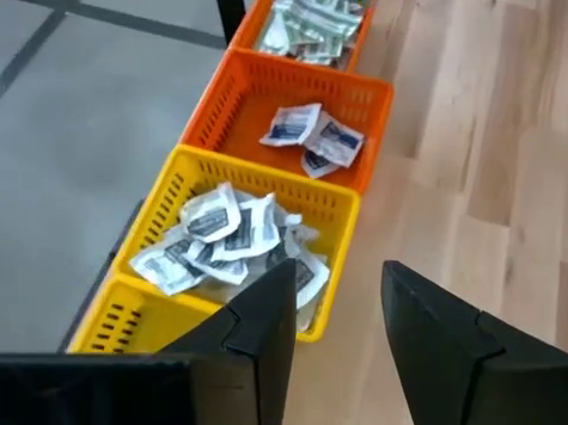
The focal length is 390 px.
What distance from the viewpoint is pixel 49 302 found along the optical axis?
1180 mm

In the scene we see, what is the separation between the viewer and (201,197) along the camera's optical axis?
31.9 cm

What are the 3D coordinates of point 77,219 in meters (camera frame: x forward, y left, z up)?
(1.290, 0.668, -0.022)

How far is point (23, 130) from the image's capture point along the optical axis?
4.782 ft

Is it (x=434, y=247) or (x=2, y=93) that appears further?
(x=2, y=93)

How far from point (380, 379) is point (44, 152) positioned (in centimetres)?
148.9

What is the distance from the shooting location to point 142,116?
4.741 ft

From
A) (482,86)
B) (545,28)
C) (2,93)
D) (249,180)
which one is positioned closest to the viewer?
(249,180)

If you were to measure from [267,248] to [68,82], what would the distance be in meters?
1.60

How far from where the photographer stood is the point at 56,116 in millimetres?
1473

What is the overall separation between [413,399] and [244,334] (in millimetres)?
44

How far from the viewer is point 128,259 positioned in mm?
280

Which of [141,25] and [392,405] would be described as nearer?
[392,405]

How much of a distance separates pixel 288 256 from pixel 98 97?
147.7cm

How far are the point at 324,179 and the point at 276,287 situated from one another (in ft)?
0.89

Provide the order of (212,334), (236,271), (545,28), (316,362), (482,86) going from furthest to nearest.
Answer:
1. (545,28)
2. (482,86)
3. (316,362)
4. (236,271)
5. (212,334)

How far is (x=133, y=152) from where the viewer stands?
138.3cm

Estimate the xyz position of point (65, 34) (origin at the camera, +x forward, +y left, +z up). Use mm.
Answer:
(1653, 902, 738)

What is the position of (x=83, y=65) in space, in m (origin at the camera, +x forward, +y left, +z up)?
(1.574, 0.790, 0.582)

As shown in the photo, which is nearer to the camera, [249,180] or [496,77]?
[249,180]

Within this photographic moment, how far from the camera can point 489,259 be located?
1.039 feet

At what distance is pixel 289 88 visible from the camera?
0.37 m

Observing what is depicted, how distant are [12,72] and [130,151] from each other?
2.168 ft
